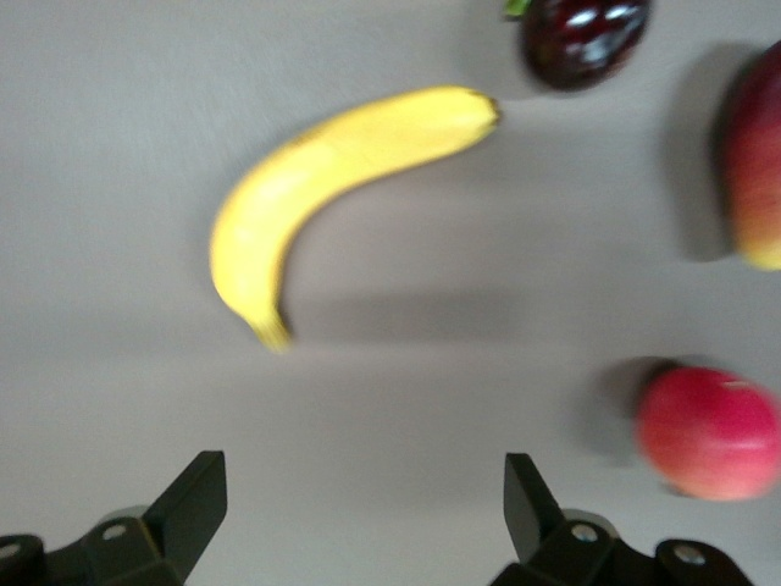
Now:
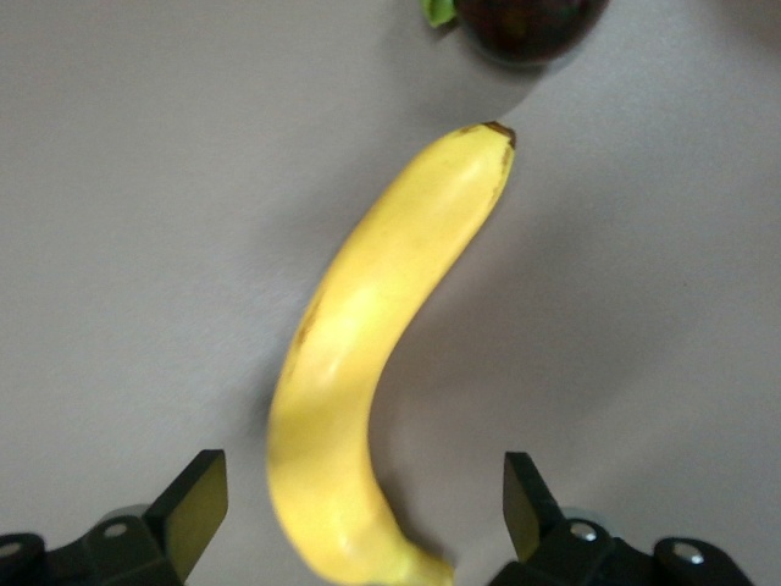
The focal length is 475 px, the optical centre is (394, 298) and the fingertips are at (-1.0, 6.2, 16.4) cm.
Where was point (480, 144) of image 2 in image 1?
[474, 108]
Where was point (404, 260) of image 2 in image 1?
[388, 142]
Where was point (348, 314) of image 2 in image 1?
[335, 149]
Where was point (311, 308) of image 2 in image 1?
[313, 130]
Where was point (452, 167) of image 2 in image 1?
[450, 109]
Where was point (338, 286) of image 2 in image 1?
[338, 129]
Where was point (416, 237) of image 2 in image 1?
[403, 134]
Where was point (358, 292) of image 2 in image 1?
[348, 141]
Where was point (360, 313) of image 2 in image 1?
[342, 153]
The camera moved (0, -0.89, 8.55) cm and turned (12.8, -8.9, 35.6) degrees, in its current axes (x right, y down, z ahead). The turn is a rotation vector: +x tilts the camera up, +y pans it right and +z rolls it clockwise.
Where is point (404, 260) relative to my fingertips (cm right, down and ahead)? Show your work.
Same point in image 1: (388, 142)
Lens distortion: small
With the camera's turn undone = (388, 142) rotated by (-12.8, 8.9, -35.6) degrees = (402, 256)
Disparity in y = 256 − 260 = -4 px, too small to triangulate
Depth by eye ≈ 16.3 cm
Right of the camera = (x − centre x) × depth / focal length = (404 − 394) × 16.3 / 475 = 0.3 cm
Down from the camera = (y − centre y) × depth / focal length = (260 − 298) × 16.3 / 475 = -1.3 cm
From the fingertips = (right, down, depth) − fingertips = (0.3, -1.3, 16.3) − (-1.0, 6.2, 16.4) = (1.3, -7.5, -0.1) cm
Between the fingers? no
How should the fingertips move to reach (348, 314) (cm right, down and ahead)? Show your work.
Same point in image 1: (335, 149)
Lens distortion: small
With the camera's turn undone = (335, 149) rotated by (-12.8, 8.9, -35.6) degrees = (365, 292)
Disparity in y = 292 − 314 = -22 px
Pixels from centre = 292 − 298 = -6 px
Depth = (focal length × move down − pixels from centre × move ahead) / disparity = (475 × (-0.89) − (-6) × 8.55) / (-22) = (-422.75 − (-51.3)) / (-22) = -371.45 / (-22) = 16.9 cm
Right of the camera = (x − centre x) × depth / focal length = (348 − 394) × 16.9 / 475 = -1.6 cm
Down from the camera = (y − centre y) × depth / focal length = (314 − 298) × 16.9 / 475 = 0.6 cm
From the fingertips = (right, down, depth) − fingertips = (-1.6, 0.6, 16.9) − (-1.0, 6.2, 16.4) = (-0.6, -5.6, 0.5) cm
Between the fingers? no
